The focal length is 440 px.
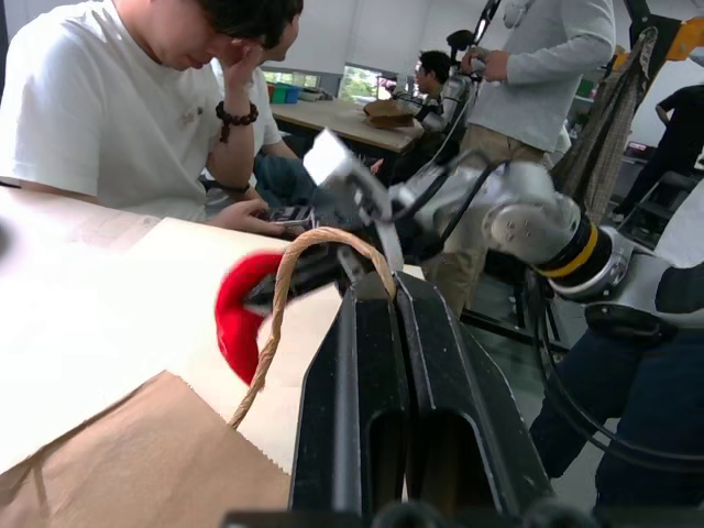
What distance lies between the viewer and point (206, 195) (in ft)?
3.03

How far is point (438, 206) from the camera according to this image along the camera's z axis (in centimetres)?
32.2

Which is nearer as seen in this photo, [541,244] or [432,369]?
[432,369]

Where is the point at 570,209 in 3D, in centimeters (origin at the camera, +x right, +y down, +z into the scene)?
(16.8, -4.4, 33.2)

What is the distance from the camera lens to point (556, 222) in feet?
1.07

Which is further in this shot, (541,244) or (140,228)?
(140,228)

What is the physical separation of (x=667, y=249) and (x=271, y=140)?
1001 mm

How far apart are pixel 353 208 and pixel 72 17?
0.65 meters

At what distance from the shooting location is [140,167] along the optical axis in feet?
2.51

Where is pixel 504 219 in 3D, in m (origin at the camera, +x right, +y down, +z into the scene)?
(0.113, -0.035, 0.322)

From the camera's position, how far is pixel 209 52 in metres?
0.69

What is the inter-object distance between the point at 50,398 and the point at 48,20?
59.8cm

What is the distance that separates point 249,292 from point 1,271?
0.37 meters

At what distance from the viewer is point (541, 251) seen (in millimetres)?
340

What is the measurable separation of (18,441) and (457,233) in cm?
32.4

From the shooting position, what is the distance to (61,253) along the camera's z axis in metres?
0.49

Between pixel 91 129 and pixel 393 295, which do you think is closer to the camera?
pixel 393 295

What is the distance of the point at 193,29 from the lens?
0.65 m

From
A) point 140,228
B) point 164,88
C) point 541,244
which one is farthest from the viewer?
point 164,88

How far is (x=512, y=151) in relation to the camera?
1375 mm

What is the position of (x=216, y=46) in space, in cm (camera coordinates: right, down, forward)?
(-21.7, -35.2, 68.6)

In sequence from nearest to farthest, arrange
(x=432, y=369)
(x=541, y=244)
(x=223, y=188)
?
(x=432, y=369)
(x=541, y=244)
(x=223, y=188)

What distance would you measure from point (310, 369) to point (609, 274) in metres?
0.35
